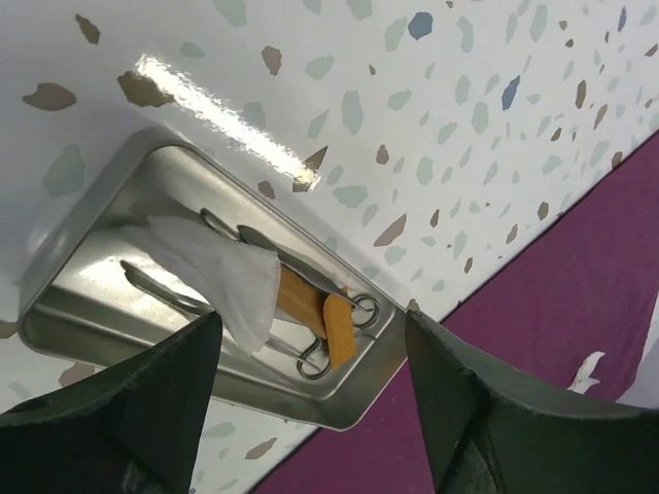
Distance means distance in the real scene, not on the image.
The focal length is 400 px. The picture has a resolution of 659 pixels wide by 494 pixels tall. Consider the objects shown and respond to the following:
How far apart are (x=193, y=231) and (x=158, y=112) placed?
4.8 cm

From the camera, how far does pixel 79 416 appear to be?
6.4 cm

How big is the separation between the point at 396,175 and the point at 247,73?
0.333 ft

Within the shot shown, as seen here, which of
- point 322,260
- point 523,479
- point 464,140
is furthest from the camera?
point 464,140

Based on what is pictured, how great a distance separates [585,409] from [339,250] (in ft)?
0.568

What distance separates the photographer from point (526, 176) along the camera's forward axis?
29.9 cm

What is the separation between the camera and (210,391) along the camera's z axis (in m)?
0.134

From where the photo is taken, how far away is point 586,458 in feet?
0.167

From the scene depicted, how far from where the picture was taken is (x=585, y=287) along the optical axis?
449 millimetres

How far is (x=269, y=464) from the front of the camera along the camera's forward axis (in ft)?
0.892

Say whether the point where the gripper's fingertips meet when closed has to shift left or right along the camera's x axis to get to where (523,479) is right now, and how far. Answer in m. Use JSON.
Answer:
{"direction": "right", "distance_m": 0.038}

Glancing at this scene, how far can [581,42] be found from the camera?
0.888 ft

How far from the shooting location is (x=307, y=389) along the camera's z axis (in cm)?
26.3

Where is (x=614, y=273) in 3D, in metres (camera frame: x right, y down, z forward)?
(0.336, 0.028, 0.480)

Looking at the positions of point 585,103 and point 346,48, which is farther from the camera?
point 585,103

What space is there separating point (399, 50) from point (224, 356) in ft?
0.595

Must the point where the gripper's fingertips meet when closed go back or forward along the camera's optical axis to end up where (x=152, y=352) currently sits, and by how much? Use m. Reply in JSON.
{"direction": "back", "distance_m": 0.045}

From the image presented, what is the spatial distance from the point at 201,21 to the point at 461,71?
144 mm

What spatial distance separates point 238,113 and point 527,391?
146 mm

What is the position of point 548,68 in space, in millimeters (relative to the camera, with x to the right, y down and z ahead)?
(140, -120, 263)

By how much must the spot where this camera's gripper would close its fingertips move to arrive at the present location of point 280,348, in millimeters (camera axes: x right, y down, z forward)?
(-24, 33, 86)

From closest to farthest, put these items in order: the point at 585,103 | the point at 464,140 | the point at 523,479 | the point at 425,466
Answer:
the point at 523,479 < the point at 464,140 < the point at 585,103 < the point at 425,466

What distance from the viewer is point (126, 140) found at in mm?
148

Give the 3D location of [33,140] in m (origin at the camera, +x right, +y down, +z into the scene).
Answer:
(-0.102, -0.037, 0.133)

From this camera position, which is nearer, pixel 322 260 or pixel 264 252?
pixel 264 252

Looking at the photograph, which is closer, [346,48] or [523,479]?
[523,479]

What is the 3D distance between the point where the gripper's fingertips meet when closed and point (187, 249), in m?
0.062
